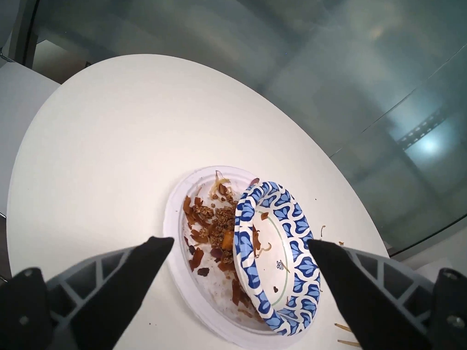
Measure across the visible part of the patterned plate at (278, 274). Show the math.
Real size ~ 16.8 cm
Edges: (260, 181), (290, 335)
Apparent size = sqrt((290 - 260)**2 + (335 - 181)**2) = 157 px
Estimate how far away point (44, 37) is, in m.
0.69
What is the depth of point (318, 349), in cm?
28.5
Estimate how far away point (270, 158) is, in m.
0.53
